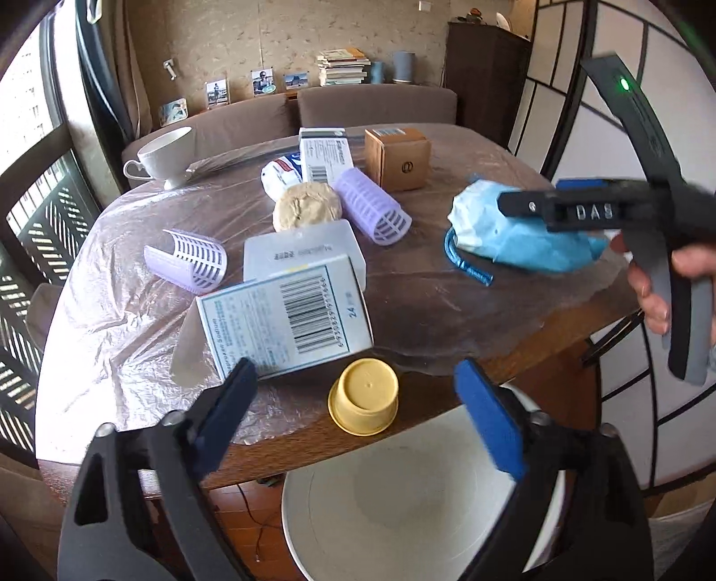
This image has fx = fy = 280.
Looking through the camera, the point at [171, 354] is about 15.9 centimeters away.
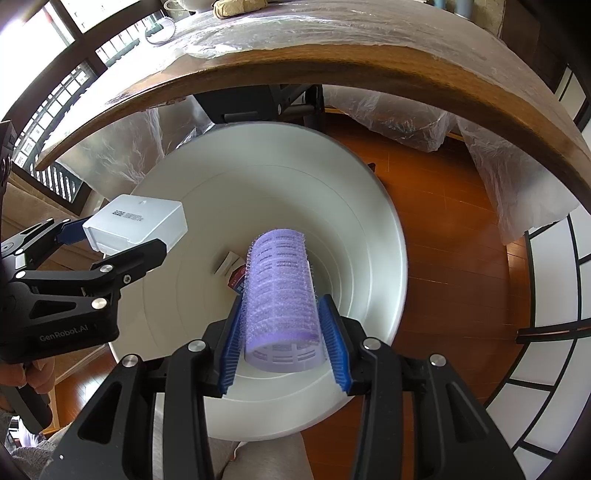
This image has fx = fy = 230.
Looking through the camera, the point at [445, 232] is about 84.1 centimeters away.
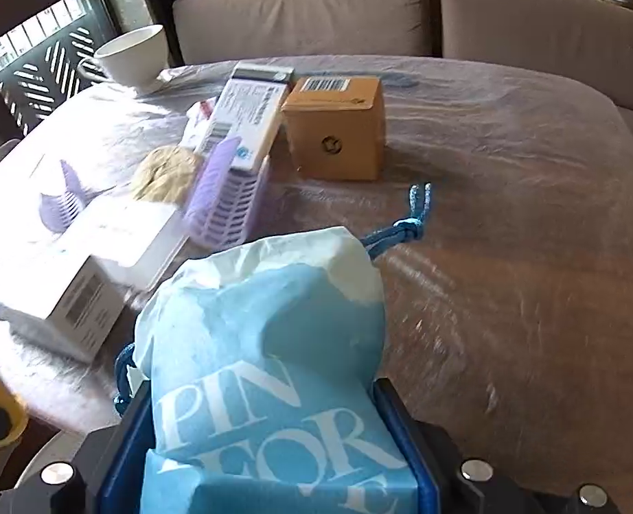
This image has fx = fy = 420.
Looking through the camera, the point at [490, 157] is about 28.3 centimeters away.
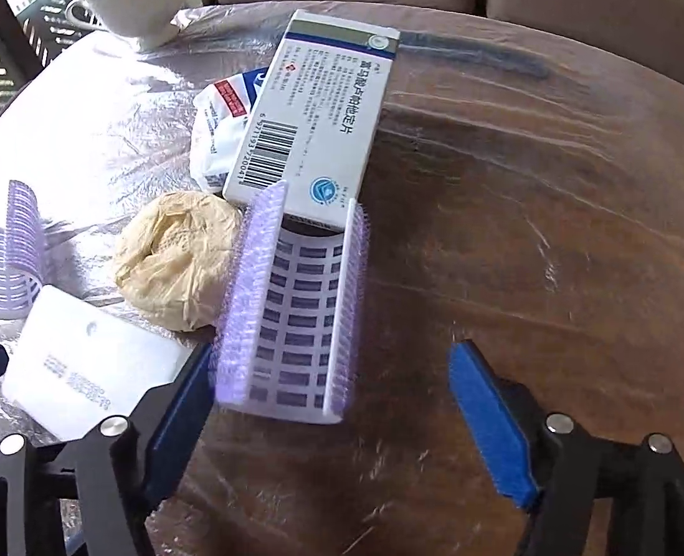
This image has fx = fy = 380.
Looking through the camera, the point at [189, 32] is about 25.8 centimeters away.
